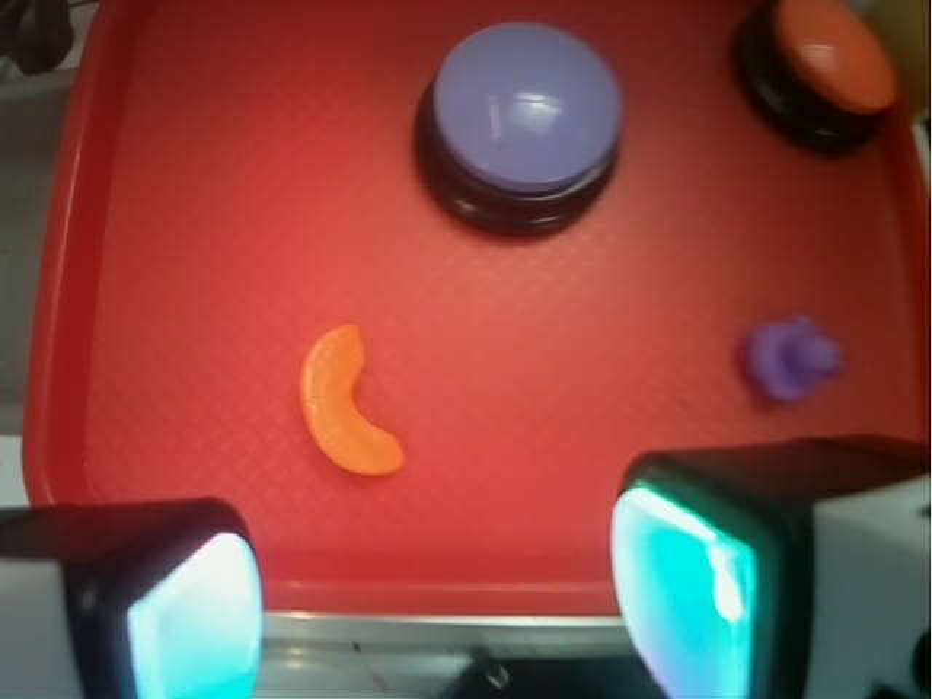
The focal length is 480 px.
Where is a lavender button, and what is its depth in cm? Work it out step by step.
Position in the image: (526, 98)
Endpoints: (434, 108), (621, 108)
Size in the image = 621 - 434 = 187 px
True size ≈ 7.5 cm
Distance from the camera = focal length × true size / size in the image = 480 × 7.5 / 187 = 19.3 cm
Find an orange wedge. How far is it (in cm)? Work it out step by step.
Position in the image: (360, 447)
Endpoints: (319, 340), (368, 475)
Size in the image = √((368 - 319)² + (475 - 340)²) = 144 px
True size ≈ 5.5 cm
Distance from the camera = focal length × true size / size in the image = 480 × 5.5 / 144 = 18.3 cm
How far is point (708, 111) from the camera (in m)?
0.219
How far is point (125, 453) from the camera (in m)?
0.191
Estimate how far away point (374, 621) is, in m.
0.179
